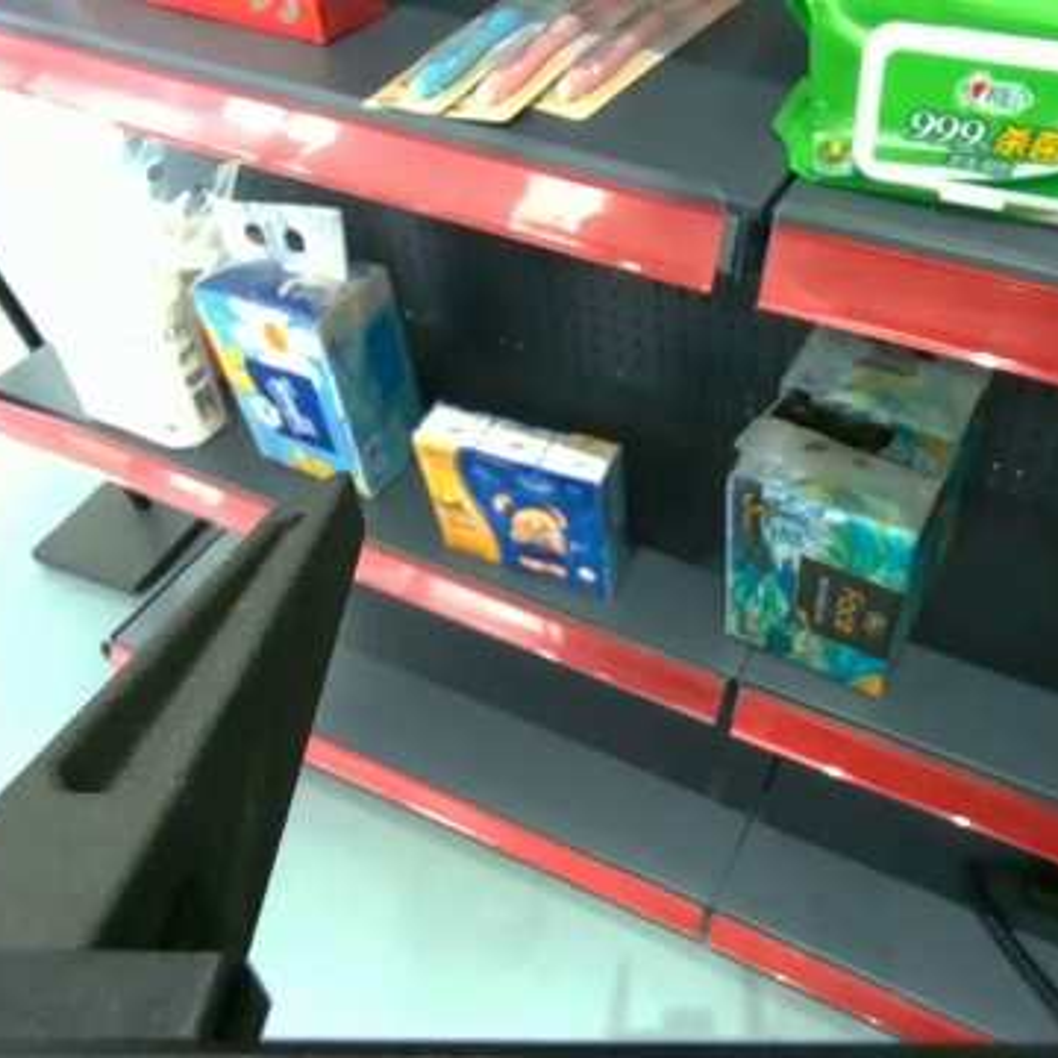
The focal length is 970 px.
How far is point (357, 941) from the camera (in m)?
1.11
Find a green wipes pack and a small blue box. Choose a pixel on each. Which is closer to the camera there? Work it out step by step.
Green wipes pack: at (1053, 113), depth ≈ 39.2 cm
Small blue box: at (301, 327), depth ≈ 74.1 cm
Depths: 39.2 < 74.1
Answer: green wipes pack
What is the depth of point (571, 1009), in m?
1.06
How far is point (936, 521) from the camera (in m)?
0.65
